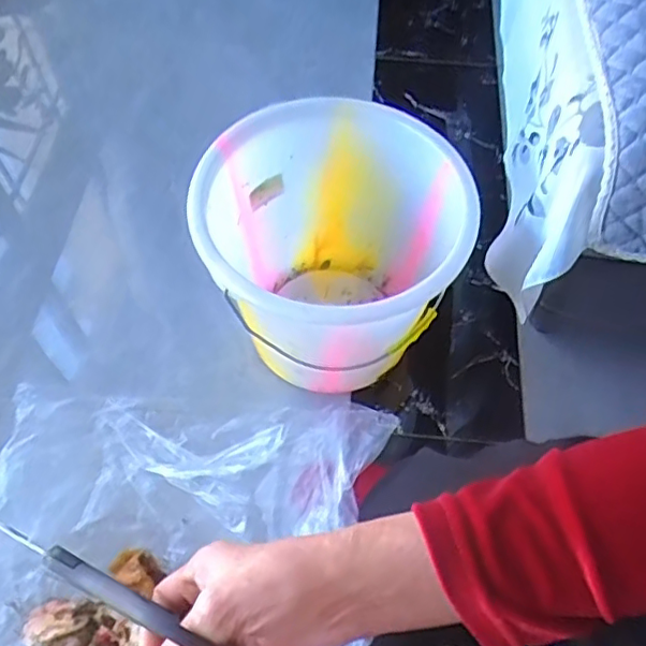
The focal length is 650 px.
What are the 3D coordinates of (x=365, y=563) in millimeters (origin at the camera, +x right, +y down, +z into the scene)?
(21, 120, 324)

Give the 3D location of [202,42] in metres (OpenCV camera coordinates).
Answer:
(-0.241, -0.560, 1.298)

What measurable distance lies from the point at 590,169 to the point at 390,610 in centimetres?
48.4

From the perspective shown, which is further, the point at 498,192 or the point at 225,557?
the point at 498,192

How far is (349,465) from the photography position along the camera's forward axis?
794 mm

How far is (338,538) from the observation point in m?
0.332

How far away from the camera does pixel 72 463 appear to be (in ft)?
2.672

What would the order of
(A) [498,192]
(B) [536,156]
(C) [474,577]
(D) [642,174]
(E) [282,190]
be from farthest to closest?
(A) [498,192] > (E) [282,190] > (B) [536,156] > (D) [642,174] > (C) [474,577]

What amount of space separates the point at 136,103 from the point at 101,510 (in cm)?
82.5

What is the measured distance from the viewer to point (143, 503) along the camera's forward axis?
81.0 cm

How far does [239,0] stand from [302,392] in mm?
859

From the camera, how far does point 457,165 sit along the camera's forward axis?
781 millimetres

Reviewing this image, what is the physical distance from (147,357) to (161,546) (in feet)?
0.939

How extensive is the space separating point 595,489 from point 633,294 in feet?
1.568

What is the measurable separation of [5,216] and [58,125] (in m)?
0.389

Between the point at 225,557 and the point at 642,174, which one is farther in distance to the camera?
the point at 642,174

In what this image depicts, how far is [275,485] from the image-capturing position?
0.793 m

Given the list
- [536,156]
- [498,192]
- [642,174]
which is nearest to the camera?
[642,174]

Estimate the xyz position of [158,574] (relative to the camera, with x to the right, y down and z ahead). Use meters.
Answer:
(-0.202, 0.308, 0.796)

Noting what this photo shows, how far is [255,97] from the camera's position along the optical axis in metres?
1.206

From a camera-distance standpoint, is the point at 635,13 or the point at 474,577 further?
the point at 635,13

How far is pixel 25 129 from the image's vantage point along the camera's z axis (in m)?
1.712

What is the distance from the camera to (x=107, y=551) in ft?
2.626
